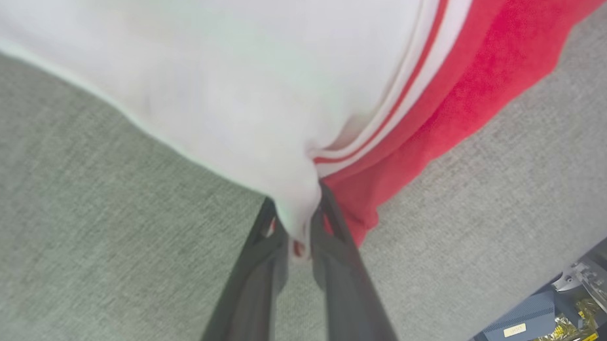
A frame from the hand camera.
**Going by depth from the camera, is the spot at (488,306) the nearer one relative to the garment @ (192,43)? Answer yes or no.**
No.

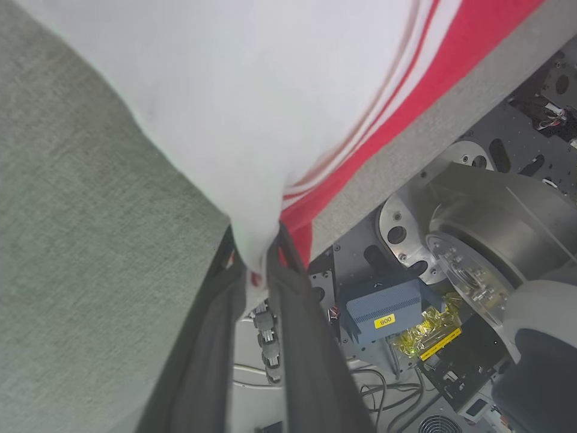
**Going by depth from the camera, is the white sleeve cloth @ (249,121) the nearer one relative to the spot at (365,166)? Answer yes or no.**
Yes.

